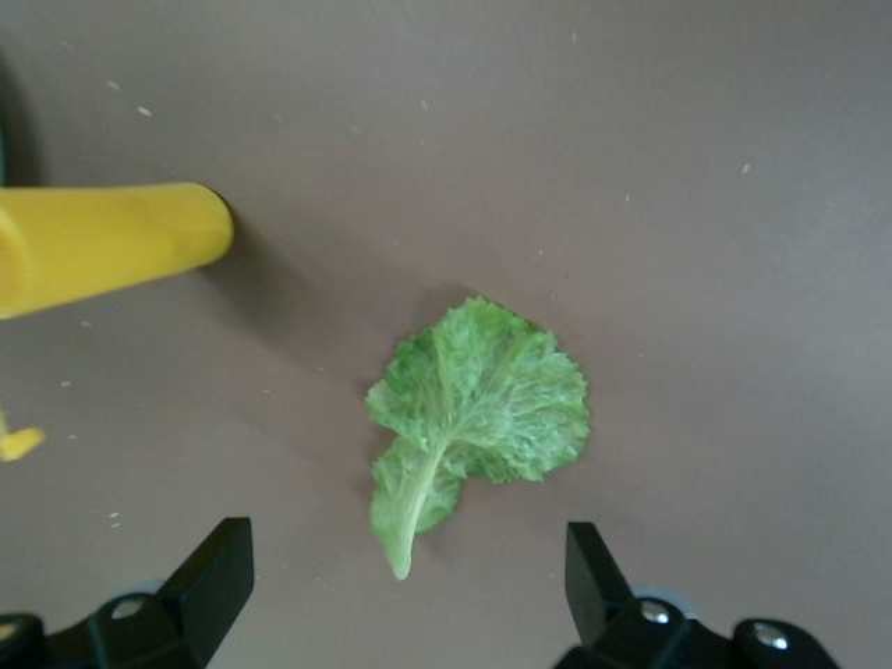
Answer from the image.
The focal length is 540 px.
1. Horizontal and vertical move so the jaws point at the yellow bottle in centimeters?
Left: 14.0 centimeters and up: 9.1 centimeters
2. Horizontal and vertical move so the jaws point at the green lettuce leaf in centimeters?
Right: 2.8 centimeters and up: 1.1 centimeters
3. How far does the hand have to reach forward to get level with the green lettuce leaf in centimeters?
~13.6 centimeters
